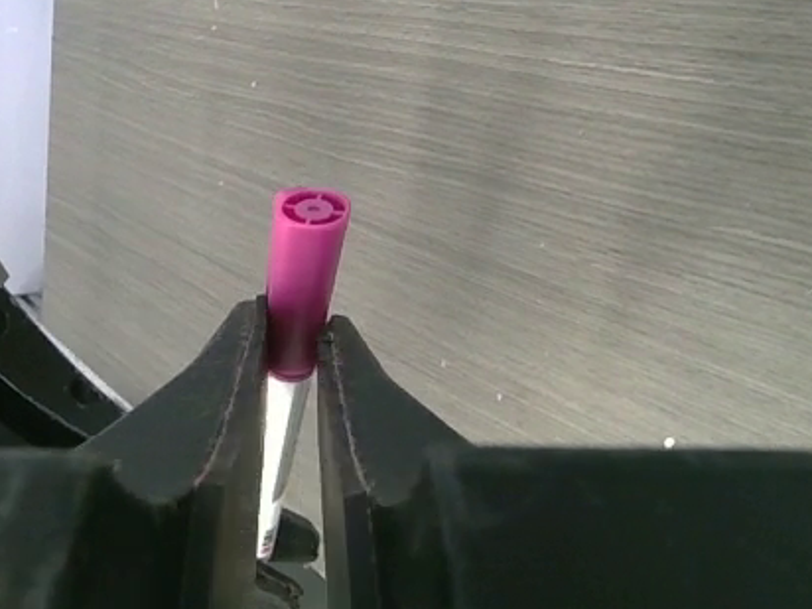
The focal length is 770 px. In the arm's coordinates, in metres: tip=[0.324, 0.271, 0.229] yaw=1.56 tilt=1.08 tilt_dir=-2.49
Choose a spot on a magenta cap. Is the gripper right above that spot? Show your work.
Magenta cap: pixel (310, 215)
Spot straight below the gripper: (721, 245)
Error right in the picture ≈ 0.018 m (measured in the arm's xy plane; from this camera angle, the point appears left of the landing spot)
Error up in the picture ≈ 0.022 m
Picture right, in the arm's axes = (cos(yaw), sin(yaw)) = (cos(1.56), sin(1.56)) = (0.011, 1.000)
Picture up, in the arm's axes = (-sin(yaw), cos(yaw)) = (-1.000, 0.011)
Move = error right × picture right + error up × picture up = 0.018 × (0.011, 1.000) + 0.022 × (-1.000, 0.011) = (-0.022, 0.018) m
Goal = tip + move = (0.324, 0.271) + (-0.022, 0.018) = (0.302, 0.289) m
Length of the move = √((-0.022)² + 0.018²) = 0.028 m
Lined up (within 0.02 m)? 0.028 ≥ 0.02, so no
